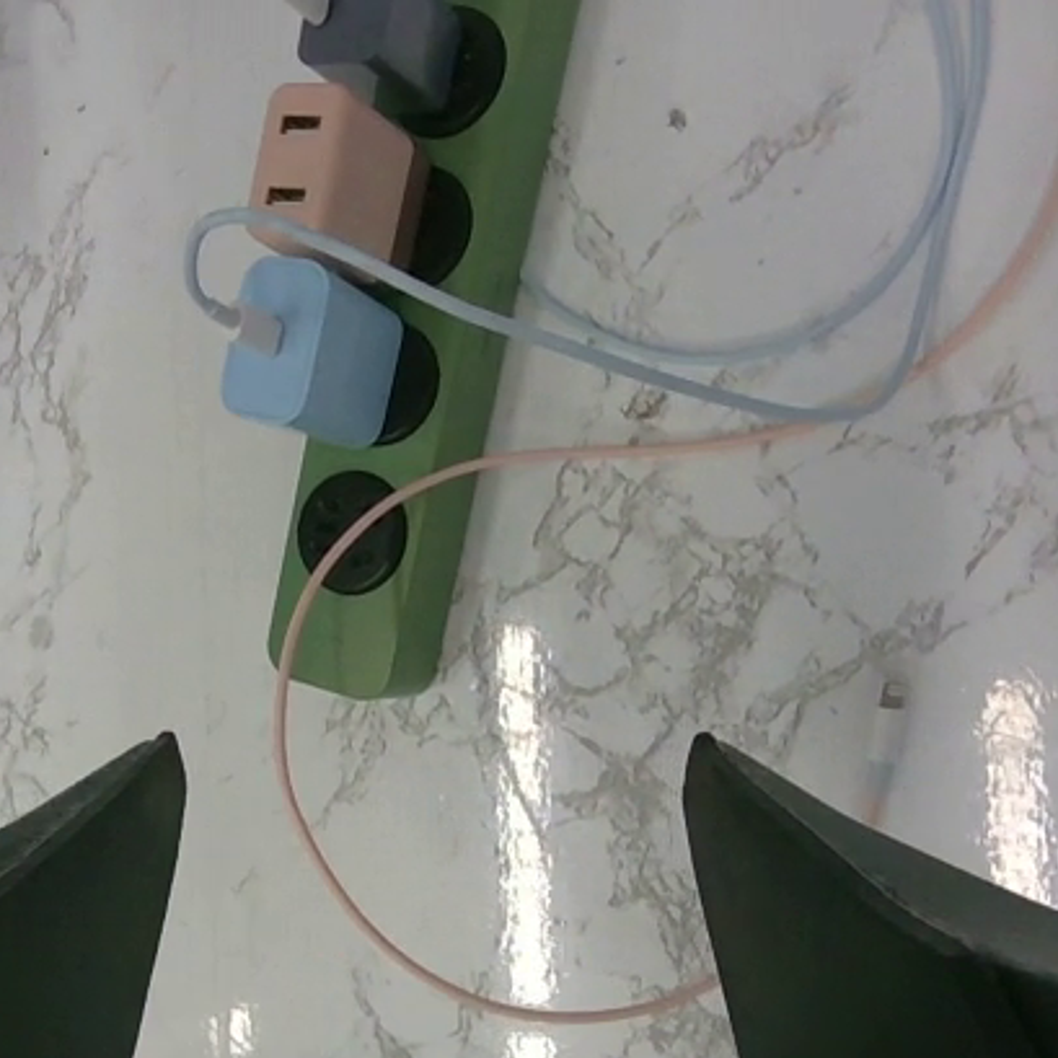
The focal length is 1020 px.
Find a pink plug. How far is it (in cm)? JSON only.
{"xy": [332, 161], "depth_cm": 24.9}
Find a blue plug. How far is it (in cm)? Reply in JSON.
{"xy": [306, 350], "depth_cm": 25.5}
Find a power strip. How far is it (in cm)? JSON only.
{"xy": [399, 518], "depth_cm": 29.3}
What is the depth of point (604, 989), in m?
0.30
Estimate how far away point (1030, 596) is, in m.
0.25
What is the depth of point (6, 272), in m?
0.40
